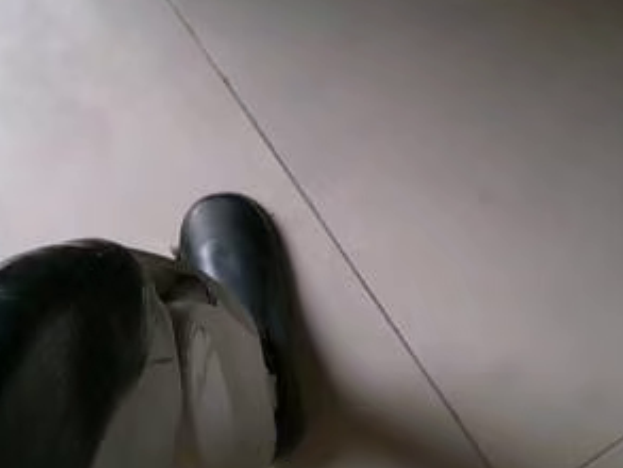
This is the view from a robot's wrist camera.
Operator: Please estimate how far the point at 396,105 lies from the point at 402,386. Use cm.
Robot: Approx. 20.8 centimetres
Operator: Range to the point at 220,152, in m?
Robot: Approx. 0.630 metres
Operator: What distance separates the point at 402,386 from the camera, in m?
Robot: Approx. 0.644 metres
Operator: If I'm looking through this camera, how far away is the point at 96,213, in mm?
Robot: Approx. 634 millimetres
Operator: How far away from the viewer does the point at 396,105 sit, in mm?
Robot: Approx. 624 millimetres
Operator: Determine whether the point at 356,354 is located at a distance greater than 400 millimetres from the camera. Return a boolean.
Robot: True
